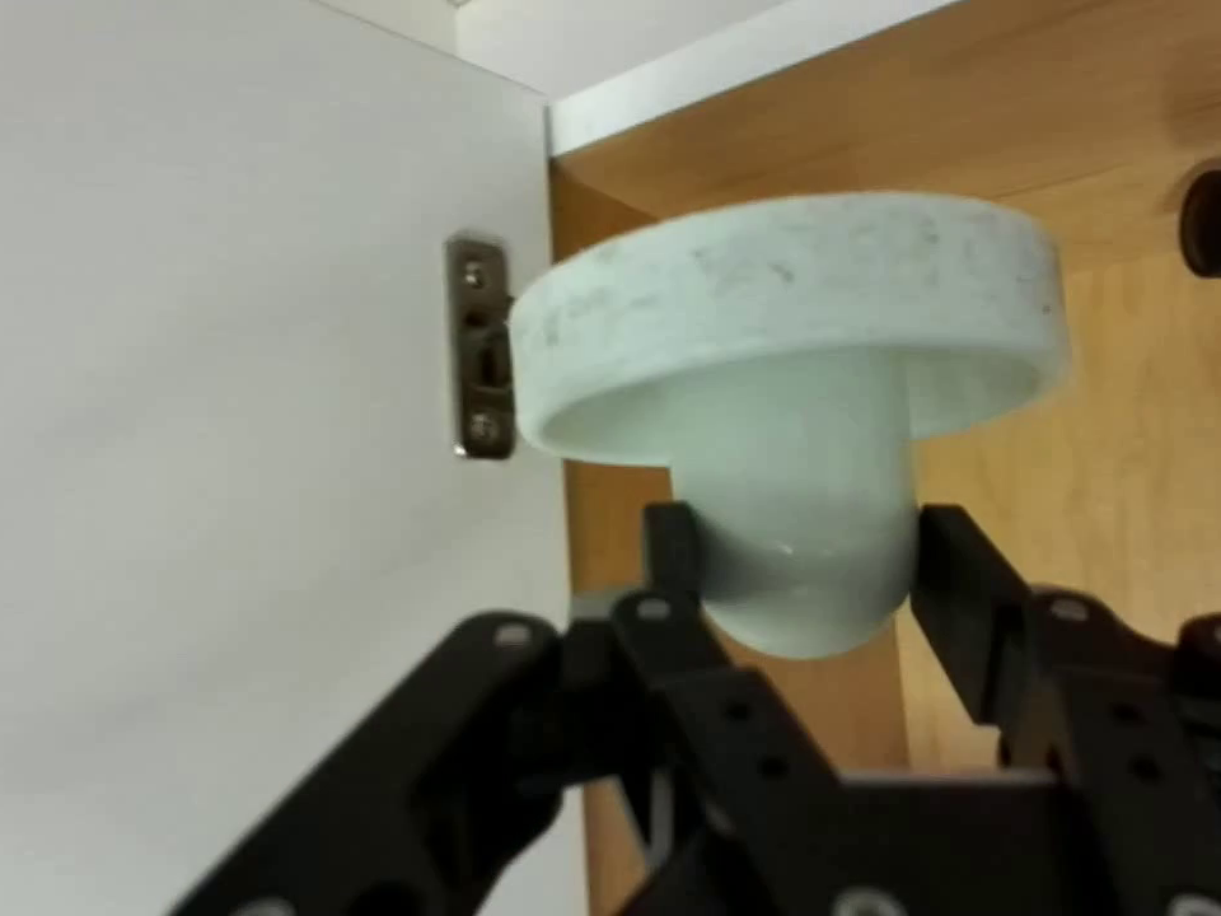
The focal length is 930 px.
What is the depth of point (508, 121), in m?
0.291
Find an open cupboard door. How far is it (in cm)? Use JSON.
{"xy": [193, 447], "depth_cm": 21.0}
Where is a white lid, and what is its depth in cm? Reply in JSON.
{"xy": [790, 272], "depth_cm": 13.1}
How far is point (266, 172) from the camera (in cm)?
23.2
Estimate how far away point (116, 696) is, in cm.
19.2
